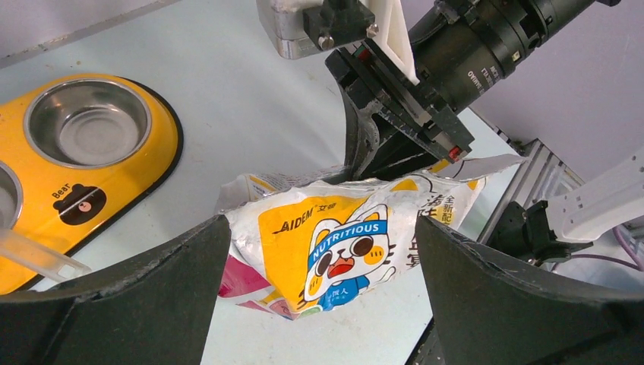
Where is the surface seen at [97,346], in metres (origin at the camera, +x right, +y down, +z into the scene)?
(-0.045, 0.033, 0.064)

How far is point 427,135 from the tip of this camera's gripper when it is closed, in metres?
0.086

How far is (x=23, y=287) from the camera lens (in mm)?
367

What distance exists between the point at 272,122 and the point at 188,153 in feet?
0.481

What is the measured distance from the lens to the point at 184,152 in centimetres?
49.1

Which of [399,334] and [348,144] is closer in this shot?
[348,144]

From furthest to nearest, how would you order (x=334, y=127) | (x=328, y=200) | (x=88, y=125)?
1. (x=334, y=127)
2. (x=88, y=125)
3. (x=328, y=200)

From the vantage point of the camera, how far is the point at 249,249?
0.237m

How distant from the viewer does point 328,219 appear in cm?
28.2

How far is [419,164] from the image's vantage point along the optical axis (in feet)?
0.772

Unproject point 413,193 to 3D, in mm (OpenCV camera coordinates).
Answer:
(82, 9, 299)

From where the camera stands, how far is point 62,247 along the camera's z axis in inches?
15.18

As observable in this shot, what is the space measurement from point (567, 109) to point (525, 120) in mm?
85

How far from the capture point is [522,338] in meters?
0.069

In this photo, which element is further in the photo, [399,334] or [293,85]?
[293,85]

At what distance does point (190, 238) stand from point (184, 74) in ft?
1.697

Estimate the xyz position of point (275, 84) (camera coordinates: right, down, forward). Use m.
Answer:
(-0.089, -0.180, 0.595)

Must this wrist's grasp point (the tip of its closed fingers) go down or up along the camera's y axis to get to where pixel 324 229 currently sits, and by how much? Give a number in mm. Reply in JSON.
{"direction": "down", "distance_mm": 22}

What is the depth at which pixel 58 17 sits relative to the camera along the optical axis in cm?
48.9

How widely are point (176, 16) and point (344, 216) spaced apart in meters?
0.534

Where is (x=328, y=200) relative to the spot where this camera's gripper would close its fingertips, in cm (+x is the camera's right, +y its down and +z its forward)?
(0.6, -0.4, 11.5)

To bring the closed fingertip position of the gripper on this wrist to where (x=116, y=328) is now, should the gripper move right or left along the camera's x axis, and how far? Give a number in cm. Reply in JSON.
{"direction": "left", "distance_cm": 4.2}

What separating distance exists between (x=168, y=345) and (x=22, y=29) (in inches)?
23.54

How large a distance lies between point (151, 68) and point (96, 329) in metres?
0.568

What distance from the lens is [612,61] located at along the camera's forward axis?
590 mm

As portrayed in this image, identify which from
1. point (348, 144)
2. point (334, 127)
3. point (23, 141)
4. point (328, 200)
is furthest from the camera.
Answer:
point (334, 127)

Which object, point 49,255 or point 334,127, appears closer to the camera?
point 49,255
